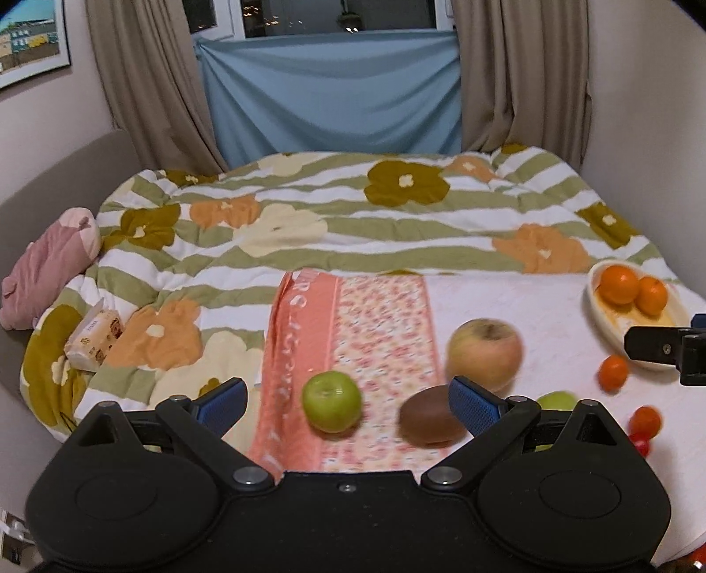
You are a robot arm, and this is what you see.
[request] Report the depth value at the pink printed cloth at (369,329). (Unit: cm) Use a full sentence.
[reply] Measured from the camera, the pink printed cloth at (369,329) is 37.0 centimeters away.
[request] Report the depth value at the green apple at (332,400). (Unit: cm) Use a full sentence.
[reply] From where the picture was taken, the green apple at (332,400) is about 25.9 centimeters away.
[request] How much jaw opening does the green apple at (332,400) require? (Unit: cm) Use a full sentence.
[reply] The width of the green apple at (332,400) is 4.9 centimeters.
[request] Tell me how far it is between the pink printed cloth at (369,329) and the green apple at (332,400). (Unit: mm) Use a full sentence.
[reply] Going straight from the pink printed cloth at (369,329) to the green apple at (332,400) covers 127 millimeters.
